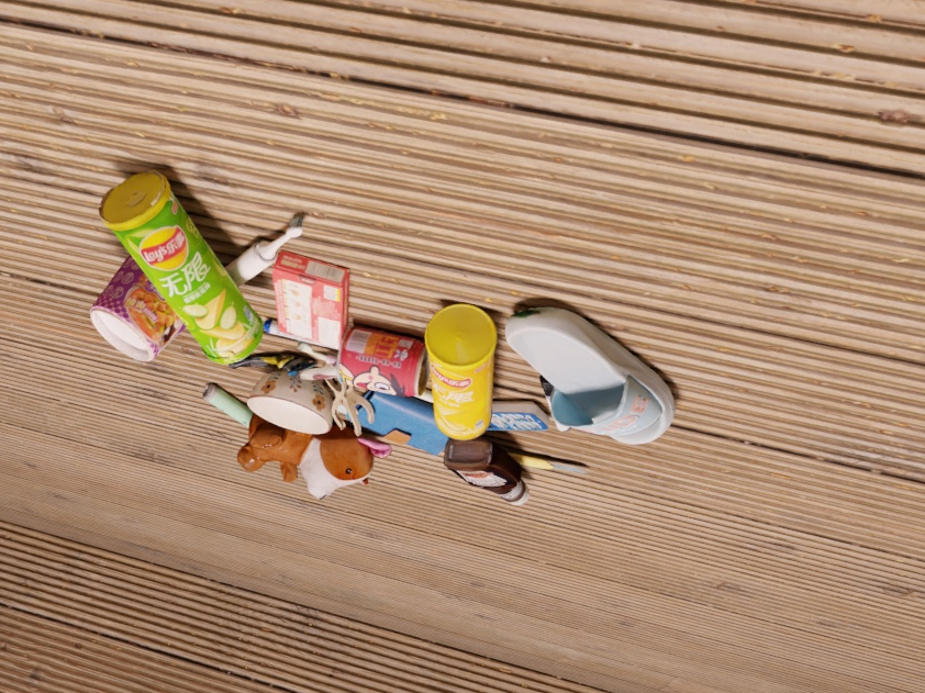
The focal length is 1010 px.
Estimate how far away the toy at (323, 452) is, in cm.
143.4
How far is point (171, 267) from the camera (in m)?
0.97
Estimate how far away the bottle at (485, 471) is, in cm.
134.5
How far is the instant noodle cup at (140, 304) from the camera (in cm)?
108.9
